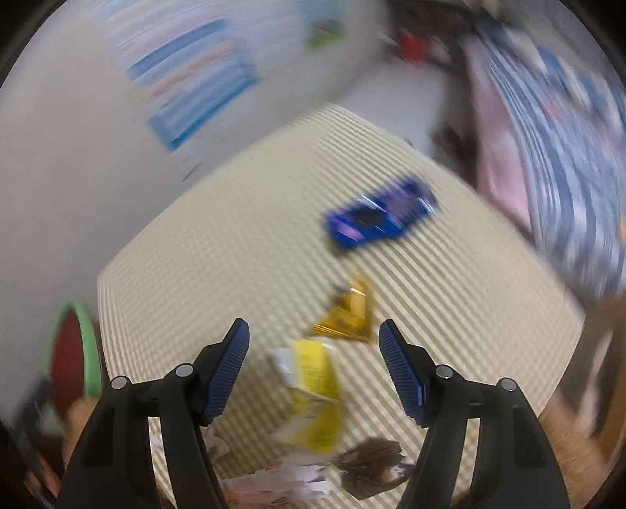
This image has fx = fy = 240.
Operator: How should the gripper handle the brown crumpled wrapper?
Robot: Pinch it gently by a raised fold.
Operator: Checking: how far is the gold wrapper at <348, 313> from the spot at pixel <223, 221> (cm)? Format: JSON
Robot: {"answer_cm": 21.1}
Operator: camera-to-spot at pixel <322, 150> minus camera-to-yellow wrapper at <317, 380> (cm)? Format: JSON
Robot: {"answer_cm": 16.2}
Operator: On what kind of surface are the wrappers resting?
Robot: They are resting on a cream-coloured, ribbed surface with rounded corners.
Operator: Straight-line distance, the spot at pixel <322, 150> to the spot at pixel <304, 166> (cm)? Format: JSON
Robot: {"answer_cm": 4.3}
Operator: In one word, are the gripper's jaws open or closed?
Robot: Open
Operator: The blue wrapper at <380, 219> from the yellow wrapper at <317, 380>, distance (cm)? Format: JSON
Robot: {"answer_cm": 17.3}
